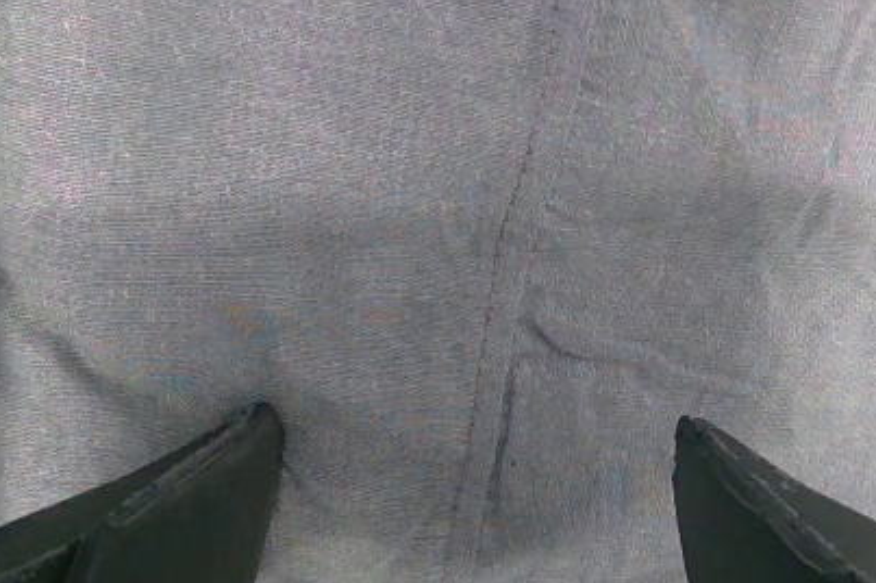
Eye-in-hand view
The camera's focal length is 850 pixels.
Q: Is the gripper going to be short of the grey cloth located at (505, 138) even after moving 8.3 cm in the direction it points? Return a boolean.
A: false
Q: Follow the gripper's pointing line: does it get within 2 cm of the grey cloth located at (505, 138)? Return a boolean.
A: false
